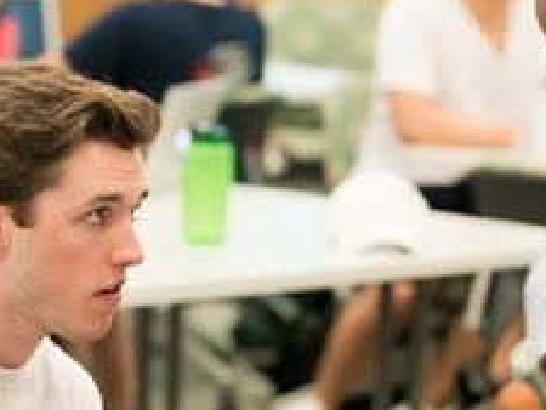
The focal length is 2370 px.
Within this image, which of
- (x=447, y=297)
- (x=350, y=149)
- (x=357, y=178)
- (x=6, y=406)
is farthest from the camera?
(x=350, y=149)

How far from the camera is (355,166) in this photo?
6.86 meters

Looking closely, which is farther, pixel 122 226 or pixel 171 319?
pixel 171 319

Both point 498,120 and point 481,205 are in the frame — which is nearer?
point 481,205

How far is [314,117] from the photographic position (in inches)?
357

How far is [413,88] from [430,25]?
190mm

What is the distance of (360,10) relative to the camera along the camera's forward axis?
9.29m

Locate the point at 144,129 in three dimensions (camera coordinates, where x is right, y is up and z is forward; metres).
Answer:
(-0.15, 0.09, 2.77)

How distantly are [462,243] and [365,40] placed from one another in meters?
4.30

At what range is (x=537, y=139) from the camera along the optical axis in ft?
19.1

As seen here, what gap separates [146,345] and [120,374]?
0.46 metres

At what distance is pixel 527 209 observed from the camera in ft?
17.2

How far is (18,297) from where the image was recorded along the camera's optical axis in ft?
8.84

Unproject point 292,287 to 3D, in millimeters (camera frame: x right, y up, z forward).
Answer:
(37, -158, 4526)

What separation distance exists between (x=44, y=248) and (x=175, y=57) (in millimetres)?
3488

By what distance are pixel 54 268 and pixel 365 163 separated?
3.67m

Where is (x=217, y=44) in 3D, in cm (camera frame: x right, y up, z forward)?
(-15, 42, 629)

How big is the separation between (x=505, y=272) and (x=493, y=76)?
1.10 meters

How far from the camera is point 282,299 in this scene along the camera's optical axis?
6.92m

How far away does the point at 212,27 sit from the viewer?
248 inches

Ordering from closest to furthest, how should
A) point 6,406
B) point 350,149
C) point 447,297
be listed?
point 6,406 → point 447,297 → point 350,149

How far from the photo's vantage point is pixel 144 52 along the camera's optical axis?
20.2 feet
